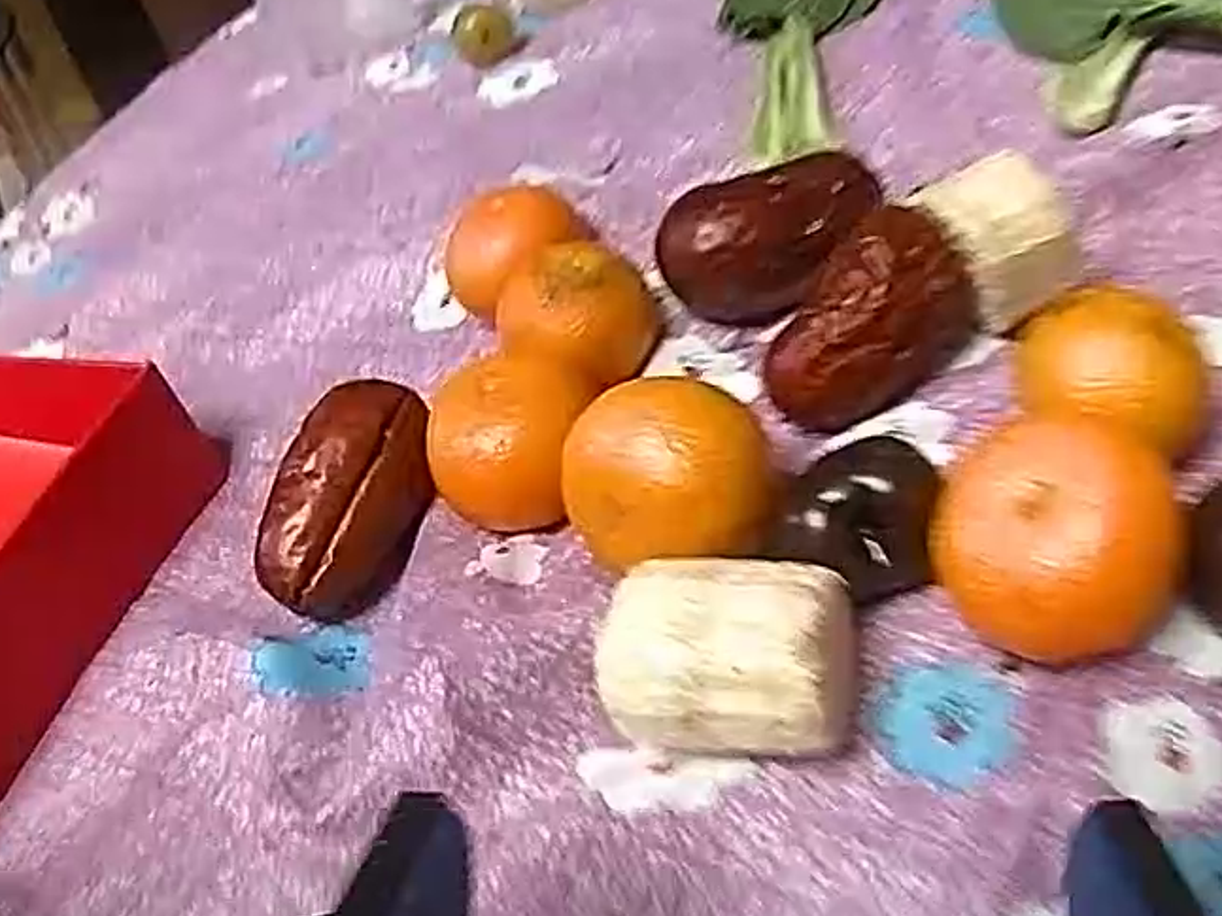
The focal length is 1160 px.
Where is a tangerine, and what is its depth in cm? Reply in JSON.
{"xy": [1056, 537], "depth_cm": 15.6}
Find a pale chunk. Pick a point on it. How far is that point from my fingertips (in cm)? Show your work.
Where the fingertips would meet: at (773, 831), depth ≈ 12.9 cm
Pale chunk: at (726, 660), depth ≈ 15.9 cm
Ahead = object depth - fingertip depth = 15.9 - 12.9 = 3.0 cm
Right of the fingertips ≈ -0.6 cm
Down from the fingertips ≈ -1.6 cm
Distance = √(ahead² + right² + down²) = √(3.0² + (-0.6)² + (-1.6)²) = 3.5 cm
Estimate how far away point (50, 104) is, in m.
1.84
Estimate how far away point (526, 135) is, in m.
0.33
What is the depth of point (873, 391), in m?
0.21
